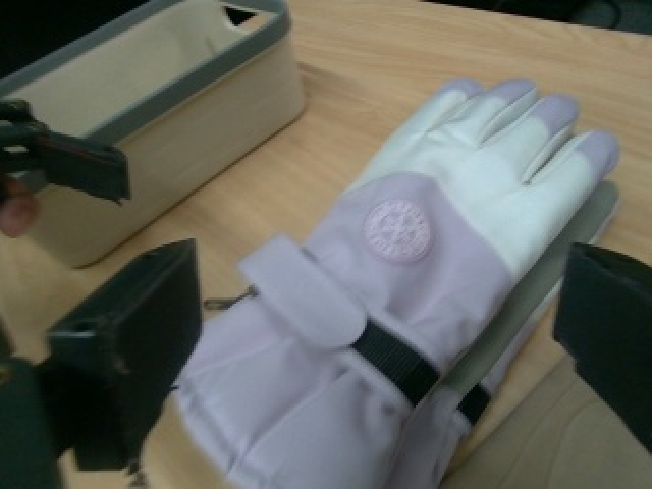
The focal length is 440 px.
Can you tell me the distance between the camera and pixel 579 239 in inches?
9.10

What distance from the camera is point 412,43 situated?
1.429 ft

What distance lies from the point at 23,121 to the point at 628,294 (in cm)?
26.9

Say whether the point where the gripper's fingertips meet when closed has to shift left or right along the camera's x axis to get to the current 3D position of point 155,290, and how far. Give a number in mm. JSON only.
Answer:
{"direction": "left", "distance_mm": 39}

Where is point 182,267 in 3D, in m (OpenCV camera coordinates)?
(-0.027, 0.004, 0.083)

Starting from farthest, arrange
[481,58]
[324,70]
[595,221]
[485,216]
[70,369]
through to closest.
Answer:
1. [324,70]
2. [481,58]
3. [595,221]
4. [485,216]
5. [70,369]

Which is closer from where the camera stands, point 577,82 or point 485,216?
point 485,216

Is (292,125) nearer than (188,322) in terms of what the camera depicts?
No

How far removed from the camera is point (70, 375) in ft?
0.203

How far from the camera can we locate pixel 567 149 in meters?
0.207

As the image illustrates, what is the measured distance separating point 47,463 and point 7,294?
0.366m

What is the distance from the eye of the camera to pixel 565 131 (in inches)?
8.64

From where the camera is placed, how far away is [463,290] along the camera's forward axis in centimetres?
17.6

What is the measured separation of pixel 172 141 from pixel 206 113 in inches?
1.32

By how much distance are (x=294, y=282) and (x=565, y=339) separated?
117mm

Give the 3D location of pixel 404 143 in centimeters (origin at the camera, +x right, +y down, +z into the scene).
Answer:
(4.0, -5.1, 22.5)

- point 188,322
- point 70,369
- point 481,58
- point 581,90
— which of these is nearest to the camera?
point 70,369

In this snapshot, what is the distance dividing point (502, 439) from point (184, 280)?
0.168 m

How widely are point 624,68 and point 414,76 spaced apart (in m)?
0.163

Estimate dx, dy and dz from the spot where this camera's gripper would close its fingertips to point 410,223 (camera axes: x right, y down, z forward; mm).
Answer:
(25, -16, 77)

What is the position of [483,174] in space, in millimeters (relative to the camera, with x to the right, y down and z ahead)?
(72, -32, 201)

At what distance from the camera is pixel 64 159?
20.6 centimetres

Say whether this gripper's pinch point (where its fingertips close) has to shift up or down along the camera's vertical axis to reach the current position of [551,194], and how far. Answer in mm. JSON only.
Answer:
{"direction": "up", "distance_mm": 28}

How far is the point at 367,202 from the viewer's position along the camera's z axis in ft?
0.660

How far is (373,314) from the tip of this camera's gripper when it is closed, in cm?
6.2

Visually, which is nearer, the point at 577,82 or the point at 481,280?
the point at 481,280

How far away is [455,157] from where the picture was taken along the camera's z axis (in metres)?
0.208
